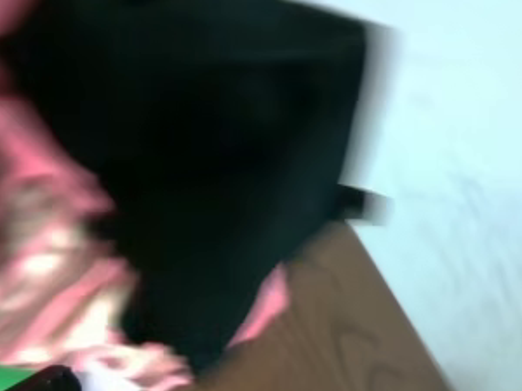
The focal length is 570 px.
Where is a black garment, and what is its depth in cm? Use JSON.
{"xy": [185, 72], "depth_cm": 19.9}
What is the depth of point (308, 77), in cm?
22.3
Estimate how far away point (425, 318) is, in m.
0.713
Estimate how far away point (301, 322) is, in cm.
53.5
